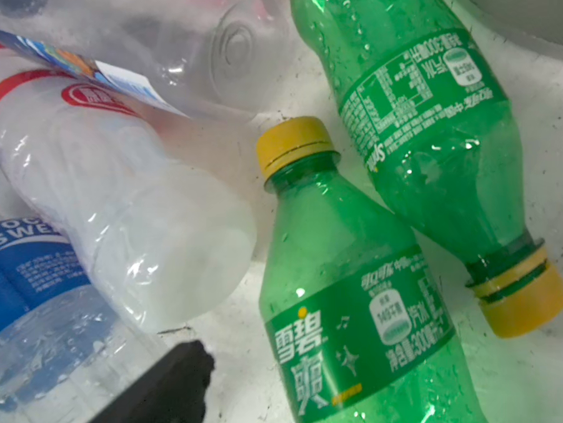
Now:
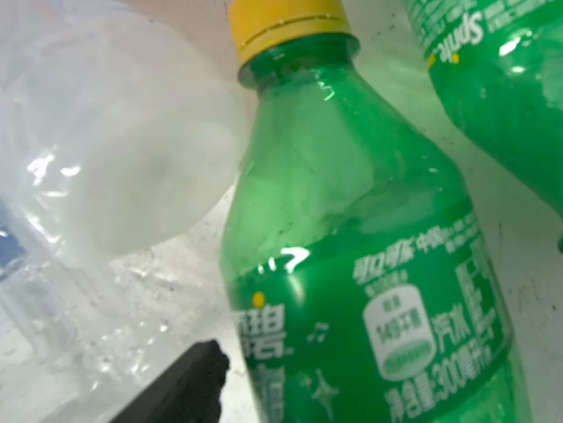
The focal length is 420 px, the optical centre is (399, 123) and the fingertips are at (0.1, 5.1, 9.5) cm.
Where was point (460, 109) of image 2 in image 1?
[387, 198]
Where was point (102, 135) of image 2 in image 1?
[170, 244]
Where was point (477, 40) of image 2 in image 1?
[383, 159]
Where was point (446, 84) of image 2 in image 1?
[376, 183]
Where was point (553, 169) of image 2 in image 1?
[449, 230]
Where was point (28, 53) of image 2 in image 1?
[125, 201]
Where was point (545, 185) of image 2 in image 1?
[447, 241]
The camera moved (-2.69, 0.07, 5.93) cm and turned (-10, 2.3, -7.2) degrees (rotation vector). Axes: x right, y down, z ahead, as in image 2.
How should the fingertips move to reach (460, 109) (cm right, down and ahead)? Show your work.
Same point in image 1: (387, 198)
Lens distortion: small
Corrected for the turn = (387, 198) rotated by (10, -2.3, 7.2) degrees = (366, 121)
Disparity in x = 366 - 460 = -94 px
Pixels from centre = 366 - 399 = -33 px
Depth = (focal length × move right - pixels from centre × move ahead) / disparity = (420 × (-2.69) - (-33) × 5.93) / (-94) = (-1129.8 - (-195.69)) / (-94) = -934.11 / (-94) = 9.9 cm
Right of the camera = (x - centre x) × depth / focal length = (460 - 399) × 9.9 / 420 = 1.4 cm
Down from the camera = (y - centre y) × depth / focal length = (109 - 123) × 9.9 / 420 = -0.3 cm
Offset = (right, down, depth) - fingertips = (1.4, -0.3, 9.9) - (0.1, 5.1, 9.5) = (1.3, -5.4, 0.4) cm
Would the fingertips close on that exact spot? no
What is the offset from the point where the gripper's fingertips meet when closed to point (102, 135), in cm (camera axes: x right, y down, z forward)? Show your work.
Same point in image 1: (170, 244)
Lens distortion: small
Corrected for the turn = (170, 244) rotated by (10, -2.3, 7.2) degrees = (146, 140)
Disparity in x = 146 - 102 = 44 px
Pixels from centre = 146 - 399 = -253 px
Depth = (focal length × move right - pixels from centre × move ahead) / disparity = (420 × (-2.69) - (-253) × 5.93) / 44 = (-1129.8 - (-1500.29)) / 44 = 370.49 / 44 = 8.4 cm
Right of the camera = (x - centre x) × depth / focal length = (102 - 399) × 8.4 / 420 = -5.9 cm
Down from the camera = (y - centre y) × depth / focal length = (135 - 123) × 8.4 / 420 = 0.2 cm
Offset = (right, down, depth) - fingertips = (-5.9, 0.2, 8.4) - (0.1, 5.1, 9.5) = (-6.0, -4.9, -1.1) cm
Would the fingertips close on that exact spot? no
